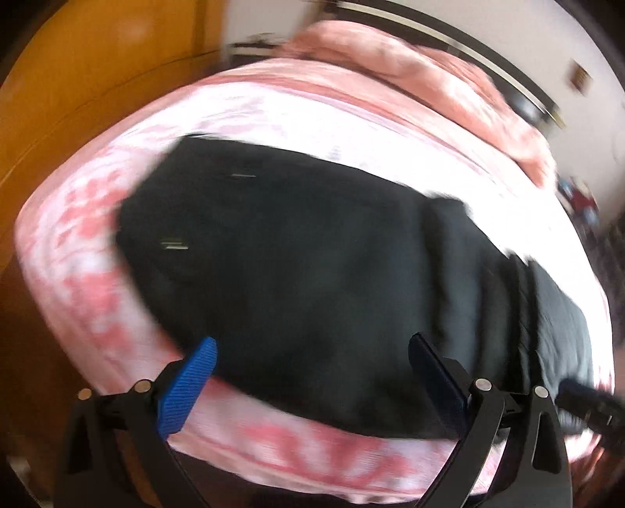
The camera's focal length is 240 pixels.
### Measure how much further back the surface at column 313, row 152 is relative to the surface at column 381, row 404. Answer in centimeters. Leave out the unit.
16

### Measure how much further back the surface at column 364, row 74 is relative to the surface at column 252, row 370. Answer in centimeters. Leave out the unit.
64

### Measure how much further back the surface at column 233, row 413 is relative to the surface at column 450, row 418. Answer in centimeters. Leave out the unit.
7

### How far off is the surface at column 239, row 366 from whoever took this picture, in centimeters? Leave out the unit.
13

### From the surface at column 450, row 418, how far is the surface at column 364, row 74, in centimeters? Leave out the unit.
114

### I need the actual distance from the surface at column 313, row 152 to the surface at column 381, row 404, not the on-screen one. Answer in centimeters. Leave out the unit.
29

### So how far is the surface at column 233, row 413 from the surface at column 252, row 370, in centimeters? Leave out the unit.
3

